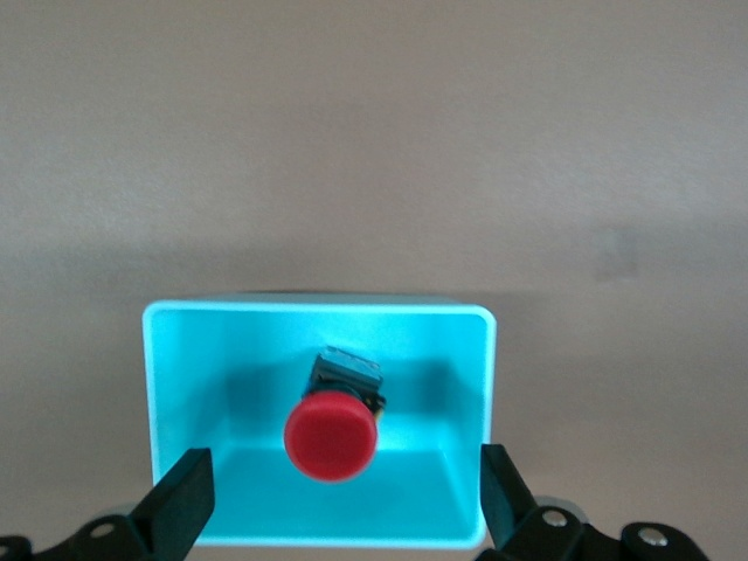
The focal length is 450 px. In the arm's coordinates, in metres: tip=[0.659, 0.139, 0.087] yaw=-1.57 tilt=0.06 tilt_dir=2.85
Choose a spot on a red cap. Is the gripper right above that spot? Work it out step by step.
Red cap: pixel (332, 435)
Spot straight below the gripper: (352, 433)
Gap right in the image ≈ -0.009 m
Gap up in the image ≈ -0.001 m
Image right, in the arm's axes = (cos(yaw), sin(yaw)) = (cos(-1.57), sin(-1.57)) = (0.001, -1.000)
Image up, in the arm's axes = (-sin(yaw), cos(yaw)) = (1.000, 0.001)
Move = gap right · image right + gap up · image up = -0.009 · (0.001, -1.000) + (-0.001) · (1.000, 0.001) = (-0.001, 0.009) m
Goal = tip + move = (0.659, 0.139) + (-0.001, 0.009) = (0.658, 0.148) m
Distance to move = √((-0.001)² + 0.009²) = 0.009 m
Lined up (within 0.02 m)? 0.009 < 0.02, so yes
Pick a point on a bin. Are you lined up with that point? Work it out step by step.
Bin: pixel (316, 309)
Spot straight below the gripper: (352, 433)
Gap right in the image ≈ -0.015 m
Gap up in the image ≈ 0.049 m
Image right, in the arm's axes = (cos(yaw), sin(yaw)) = (cos(-1.57), sin(-1.57)) = (0.001, -1.000)
Image up, in the arm's axes = (-sin(yaw), cos(yaw)) = (1.000, 0.001)
Move = gap right · image right + gap up · image up = -0.015 · (0.001, -1.000) + 0.049 · (1.000, 0.001) = (0.049, 0.015) m
Goal = tip + move = (0.659, 0.139) + (0.049, 0.015) = (0.708, 0.154) m
Distance to move = √(0.049² + 0.015²) = 0.051 m
Lined up (within 0.02 m)? 0.051 ≥ 0.02, so no
